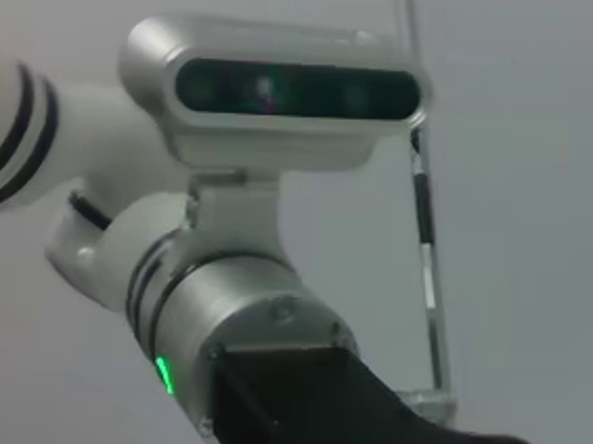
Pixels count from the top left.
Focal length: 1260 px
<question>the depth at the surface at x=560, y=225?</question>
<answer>804 mm.</answer>
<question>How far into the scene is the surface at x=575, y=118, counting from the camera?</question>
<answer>798 mm.</answer>
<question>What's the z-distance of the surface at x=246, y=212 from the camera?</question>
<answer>480 mm.</answer>
